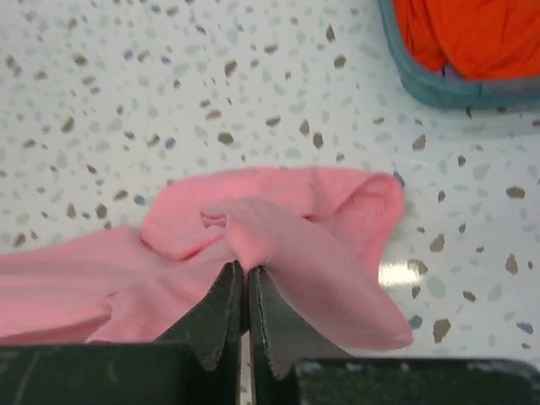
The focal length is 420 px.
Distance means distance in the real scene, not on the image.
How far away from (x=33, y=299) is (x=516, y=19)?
1.948 feet

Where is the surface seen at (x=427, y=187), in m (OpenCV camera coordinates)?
(0.175, -0.016, 0.480)

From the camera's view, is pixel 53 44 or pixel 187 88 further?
pixel 53 44

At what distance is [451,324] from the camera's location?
1.408ft

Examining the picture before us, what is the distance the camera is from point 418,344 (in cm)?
42.6

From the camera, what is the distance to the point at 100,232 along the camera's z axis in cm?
48.0

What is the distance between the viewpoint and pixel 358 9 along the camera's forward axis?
57.0cm

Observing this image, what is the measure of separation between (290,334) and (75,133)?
1.796 ft

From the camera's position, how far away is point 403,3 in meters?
0.524

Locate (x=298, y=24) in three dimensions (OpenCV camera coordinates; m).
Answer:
(0.038, -0.236, 0.572)

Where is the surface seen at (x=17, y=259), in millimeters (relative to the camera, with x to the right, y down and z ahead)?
(-291, 65, 467)

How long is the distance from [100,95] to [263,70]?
223 millimetres

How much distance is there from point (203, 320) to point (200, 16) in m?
0.583

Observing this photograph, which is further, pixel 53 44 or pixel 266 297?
pixel 53 44

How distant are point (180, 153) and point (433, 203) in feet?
0.990

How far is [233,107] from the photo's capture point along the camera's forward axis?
1.769 feet

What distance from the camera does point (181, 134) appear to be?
533 millimetres

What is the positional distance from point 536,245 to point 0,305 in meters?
0.553

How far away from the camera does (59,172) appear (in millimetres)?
533

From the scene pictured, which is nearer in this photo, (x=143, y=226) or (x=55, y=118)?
(x=143, y=226)

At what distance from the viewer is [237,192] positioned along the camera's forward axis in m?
0.469

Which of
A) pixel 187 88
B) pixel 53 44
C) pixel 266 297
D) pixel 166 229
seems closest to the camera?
pixel 266 297

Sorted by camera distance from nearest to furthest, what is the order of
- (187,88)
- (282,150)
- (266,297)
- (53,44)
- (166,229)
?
1. (266,297)
2. (166,229)
3. (282,150)
4. (187,88)
5. (53,44)
